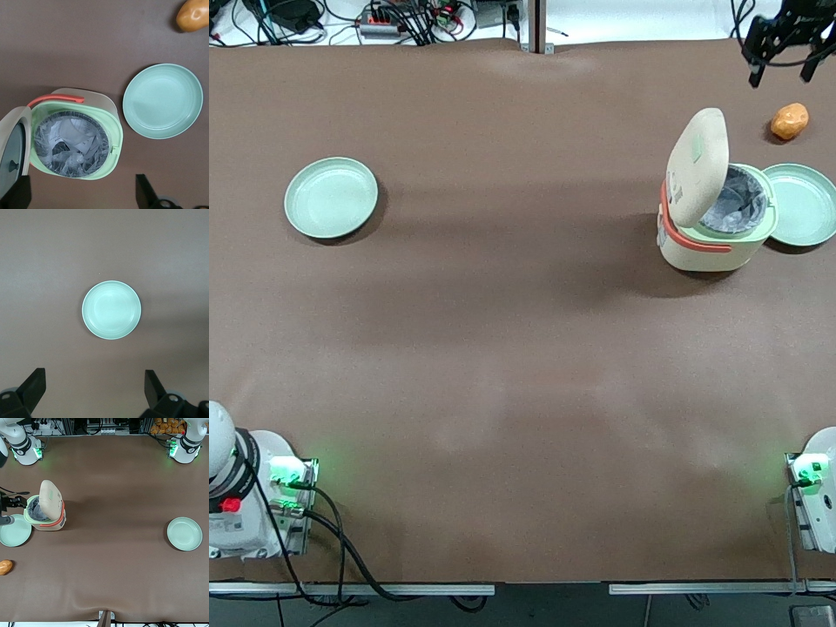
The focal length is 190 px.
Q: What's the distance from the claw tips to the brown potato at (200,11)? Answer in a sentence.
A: Measured at the fingertips, my distance to the brown potato at (200,11) is 39.8 cm.
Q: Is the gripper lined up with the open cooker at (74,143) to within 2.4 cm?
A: no
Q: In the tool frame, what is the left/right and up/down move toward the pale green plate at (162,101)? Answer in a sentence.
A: In the plane at right angles to the fingers, the tool must move to align with the pale green plate at (162,101) by 18.0 cm right and 3.2 cm up.
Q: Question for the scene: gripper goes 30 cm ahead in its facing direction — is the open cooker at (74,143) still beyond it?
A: no
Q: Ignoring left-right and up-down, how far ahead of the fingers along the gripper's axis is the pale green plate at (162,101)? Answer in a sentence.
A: The forward distance from the fingertips along the approach axis to the pale green plate at (162,101) is 34.0 cm.
